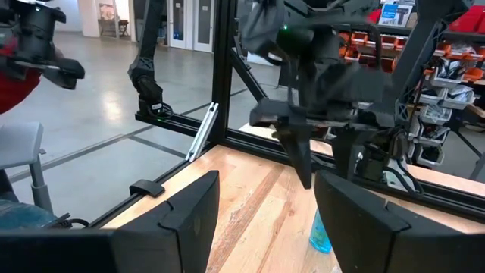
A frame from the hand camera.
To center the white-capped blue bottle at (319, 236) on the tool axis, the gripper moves 10 centimetres right and 21 centimetres down.
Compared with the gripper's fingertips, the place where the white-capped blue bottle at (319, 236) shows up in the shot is lower.
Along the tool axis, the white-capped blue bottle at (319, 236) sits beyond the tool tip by 19 centimetres.
